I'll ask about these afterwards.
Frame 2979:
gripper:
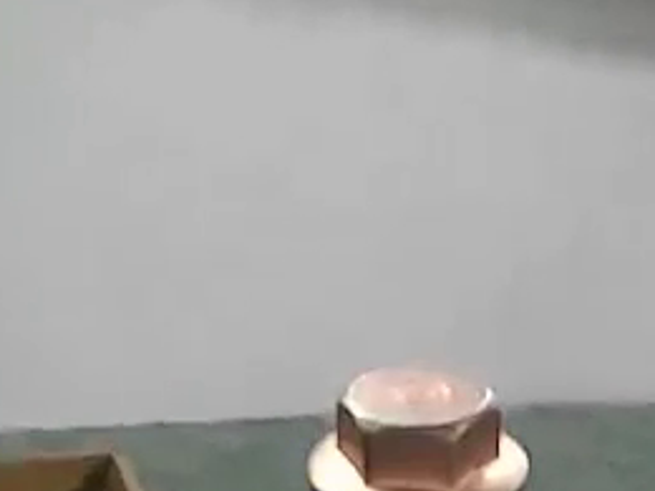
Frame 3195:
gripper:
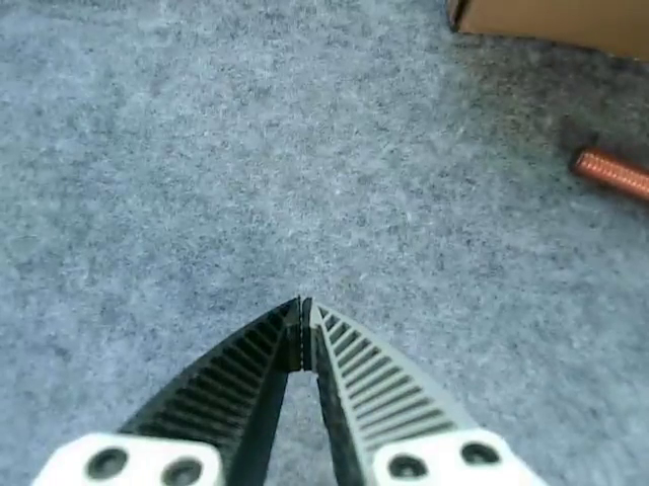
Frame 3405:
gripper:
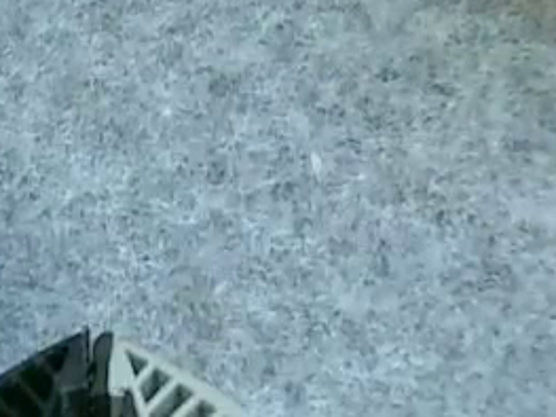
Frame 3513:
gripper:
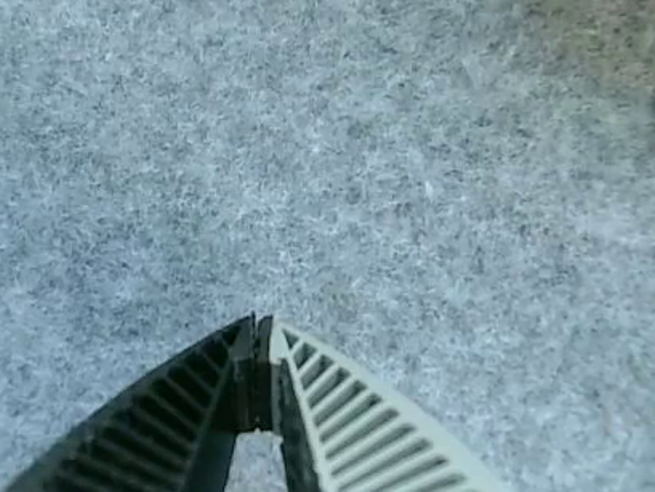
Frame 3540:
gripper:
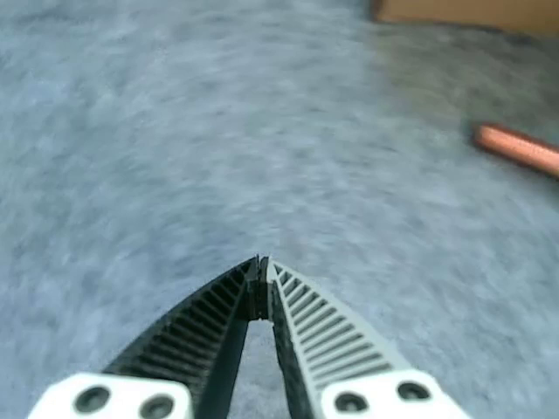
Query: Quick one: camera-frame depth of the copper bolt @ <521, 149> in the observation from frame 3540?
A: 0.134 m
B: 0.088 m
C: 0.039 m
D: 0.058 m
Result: A
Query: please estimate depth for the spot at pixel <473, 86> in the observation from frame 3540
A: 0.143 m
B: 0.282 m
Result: A
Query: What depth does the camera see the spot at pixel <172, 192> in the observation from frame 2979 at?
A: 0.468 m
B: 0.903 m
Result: A
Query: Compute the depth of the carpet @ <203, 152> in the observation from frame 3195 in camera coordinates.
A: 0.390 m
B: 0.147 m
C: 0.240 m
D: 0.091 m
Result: B
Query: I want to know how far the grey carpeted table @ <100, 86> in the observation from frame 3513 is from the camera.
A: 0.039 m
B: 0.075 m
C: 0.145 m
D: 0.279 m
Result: C
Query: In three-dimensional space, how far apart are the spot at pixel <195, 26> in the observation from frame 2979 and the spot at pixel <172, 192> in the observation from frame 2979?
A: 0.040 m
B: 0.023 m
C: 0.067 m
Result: C
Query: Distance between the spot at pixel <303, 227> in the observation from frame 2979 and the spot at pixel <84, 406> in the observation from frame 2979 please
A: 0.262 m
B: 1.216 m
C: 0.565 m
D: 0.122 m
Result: D
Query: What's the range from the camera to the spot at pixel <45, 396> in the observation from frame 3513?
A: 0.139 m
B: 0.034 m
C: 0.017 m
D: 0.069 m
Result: A
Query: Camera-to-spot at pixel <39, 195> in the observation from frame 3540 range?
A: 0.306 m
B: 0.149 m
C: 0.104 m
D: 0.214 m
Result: B
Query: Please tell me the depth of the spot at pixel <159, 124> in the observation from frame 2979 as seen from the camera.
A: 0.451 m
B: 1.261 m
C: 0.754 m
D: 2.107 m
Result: A
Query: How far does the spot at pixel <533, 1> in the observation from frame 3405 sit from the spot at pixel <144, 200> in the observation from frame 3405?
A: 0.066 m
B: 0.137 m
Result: A
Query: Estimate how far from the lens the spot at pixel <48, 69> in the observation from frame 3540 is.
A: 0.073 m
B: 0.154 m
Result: B
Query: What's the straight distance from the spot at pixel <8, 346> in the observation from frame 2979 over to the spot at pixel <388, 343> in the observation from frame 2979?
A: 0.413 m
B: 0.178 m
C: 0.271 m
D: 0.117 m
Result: B
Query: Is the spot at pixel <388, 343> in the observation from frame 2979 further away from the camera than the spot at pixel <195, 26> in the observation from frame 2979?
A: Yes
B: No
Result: A
